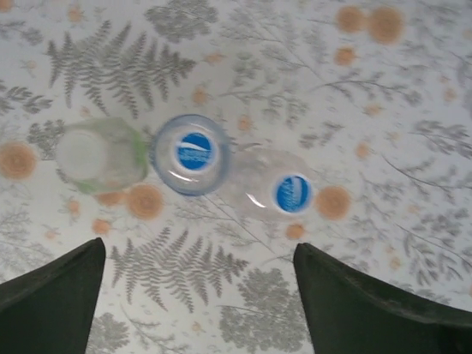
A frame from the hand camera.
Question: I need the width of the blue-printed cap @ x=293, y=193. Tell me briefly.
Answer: About 2.3 cm, judging by the image.

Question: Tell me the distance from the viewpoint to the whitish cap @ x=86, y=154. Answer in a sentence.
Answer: I'd say 21.6 cm.

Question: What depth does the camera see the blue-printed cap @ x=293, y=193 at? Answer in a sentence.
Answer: That's 22.1 cm.

